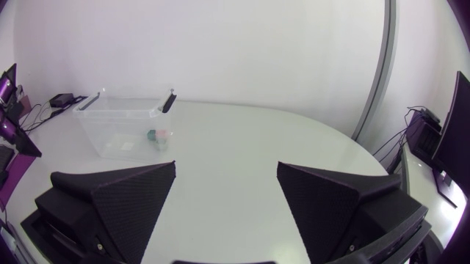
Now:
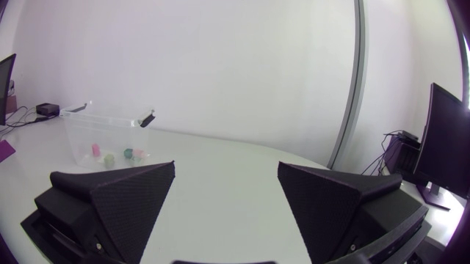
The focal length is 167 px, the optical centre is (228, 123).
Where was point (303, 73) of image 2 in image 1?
[329, 37]
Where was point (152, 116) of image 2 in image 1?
[173, 96]
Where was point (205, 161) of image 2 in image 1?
[231, 135]
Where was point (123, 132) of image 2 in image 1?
[143, 122]
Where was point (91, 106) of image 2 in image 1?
[105, 93]
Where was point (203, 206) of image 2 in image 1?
[232, 188]
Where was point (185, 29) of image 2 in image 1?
out of view
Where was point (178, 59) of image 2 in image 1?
[193, 27]
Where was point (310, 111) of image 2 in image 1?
[336, 77]
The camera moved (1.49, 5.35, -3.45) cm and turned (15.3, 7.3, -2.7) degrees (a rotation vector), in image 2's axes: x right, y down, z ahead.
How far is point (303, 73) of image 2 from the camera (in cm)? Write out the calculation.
Same point in image 1: (329, 37)
Lens distortion: too large to triangulate
Depth by eye: about 75.1 cm
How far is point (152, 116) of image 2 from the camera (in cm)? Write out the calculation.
Same point in image 1: (173, 96)
Lens distortion: too large to triangulate
Depth by eye: about 44.6 cm
